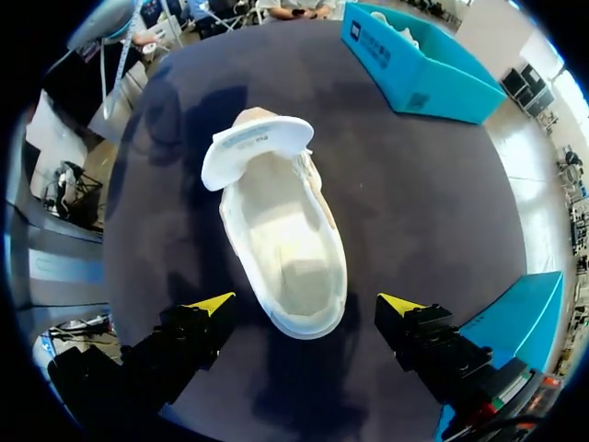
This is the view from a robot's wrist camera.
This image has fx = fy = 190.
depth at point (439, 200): 26 centimeters
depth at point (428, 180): 27 centimeters
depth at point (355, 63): 33 centimeters
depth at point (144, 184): 26 centimeters
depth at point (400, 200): 26 centimeters
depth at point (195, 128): 28 centimeters
